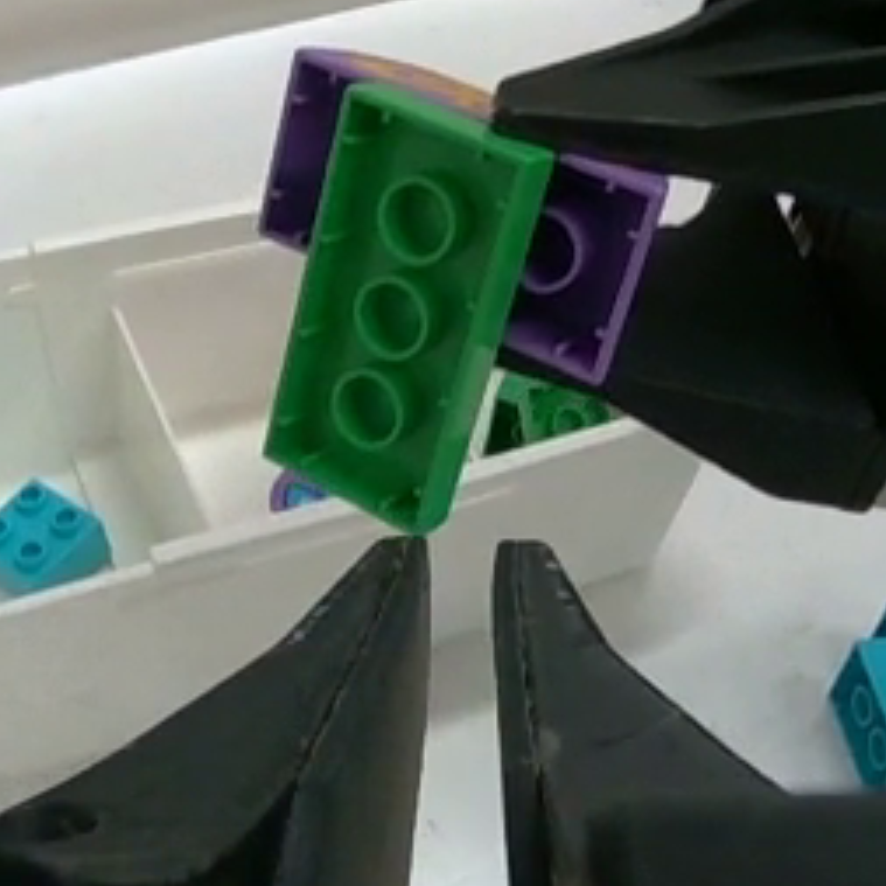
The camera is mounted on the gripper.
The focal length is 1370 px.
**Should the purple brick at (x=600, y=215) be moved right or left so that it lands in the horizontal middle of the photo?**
left

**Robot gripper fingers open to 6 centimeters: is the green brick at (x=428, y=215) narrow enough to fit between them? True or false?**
true

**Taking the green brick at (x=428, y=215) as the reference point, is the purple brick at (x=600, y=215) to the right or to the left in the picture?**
right

